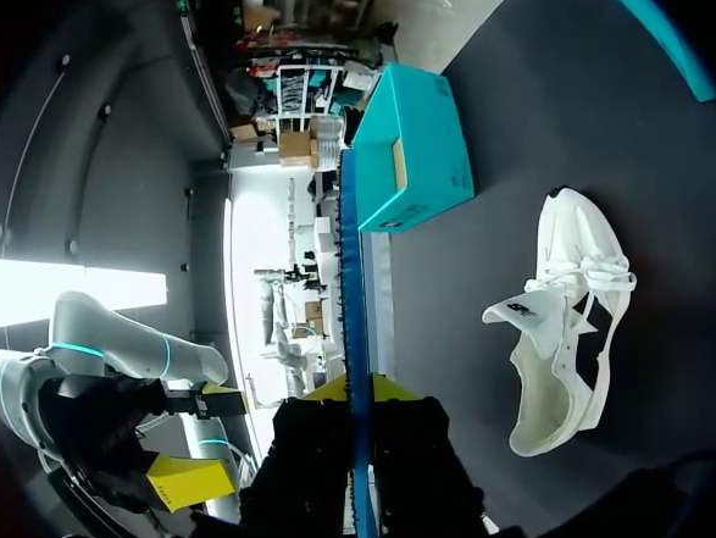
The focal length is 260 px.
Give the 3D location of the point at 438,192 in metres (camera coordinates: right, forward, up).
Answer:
(0.135, 0.404, 0.130)

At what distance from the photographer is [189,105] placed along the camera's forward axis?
2594 millimetres

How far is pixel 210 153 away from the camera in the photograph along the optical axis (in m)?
4.047

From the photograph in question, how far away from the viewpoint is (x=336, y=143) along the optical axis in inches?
101.46

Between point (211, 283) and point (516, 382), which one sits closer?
point (516, 382)

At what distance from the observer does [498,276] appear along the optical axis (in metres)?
0.374

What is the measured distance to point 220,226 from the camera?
4.315 meters

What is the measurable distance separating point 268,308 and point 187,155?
4.236m

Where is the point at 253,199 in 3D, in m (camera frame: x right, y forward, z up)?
(-1.997, 4.481, 1.338)

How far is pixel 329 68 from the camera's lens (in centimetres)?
244.9

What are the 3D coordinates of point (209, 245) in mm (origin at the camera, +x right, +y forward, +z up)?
(-2814, 4260, 463)

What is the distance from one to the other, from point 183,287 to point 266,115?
330.8 centimetres

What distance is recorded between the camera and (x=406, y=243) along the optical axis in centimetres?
73.4

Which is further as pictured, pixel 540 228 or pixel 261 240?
pixel 261 240

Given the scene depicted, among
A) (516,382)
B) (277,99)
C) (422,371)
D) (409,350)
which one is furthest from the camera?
(277,99)

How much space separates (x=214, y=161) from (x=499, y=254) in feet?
17.926

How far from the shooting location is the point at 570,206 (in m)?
0.188

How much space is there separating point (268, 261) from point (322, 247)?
2714 mm

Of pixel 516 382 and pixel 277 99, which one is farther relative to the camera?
pixel 277 99

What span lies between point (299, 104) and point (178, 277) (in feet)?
11.559

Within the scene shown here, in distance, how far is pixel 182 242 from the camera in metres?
3.926

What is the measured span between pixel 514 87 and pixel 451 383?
0.594m

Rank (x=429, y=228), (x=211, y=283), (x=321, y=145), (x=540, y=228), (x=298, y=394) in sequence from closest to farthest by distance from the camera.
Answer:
(x=540, y=228), (x=429, y=228), (x=298, y=394), (x=321, y=145), (x=211, y=283)
